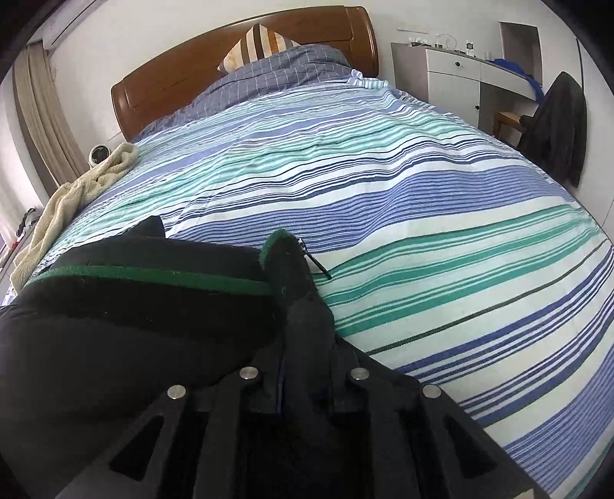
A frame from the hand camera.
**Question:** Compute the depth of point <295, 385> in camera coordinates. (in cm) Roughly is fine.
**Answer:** approx. 7cm

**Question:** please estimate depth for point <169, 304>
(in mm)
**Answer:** approx. 100mm

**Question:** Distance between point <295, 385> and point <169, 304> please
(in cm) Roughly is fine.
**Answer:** approx. 7cm

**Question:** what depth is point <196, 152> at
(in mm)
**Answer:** approx. 335mm

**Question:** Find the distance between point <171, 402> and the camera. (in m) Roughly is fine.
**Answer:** approx. 0.06m

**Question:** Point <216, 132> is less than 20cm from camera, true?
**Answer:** no

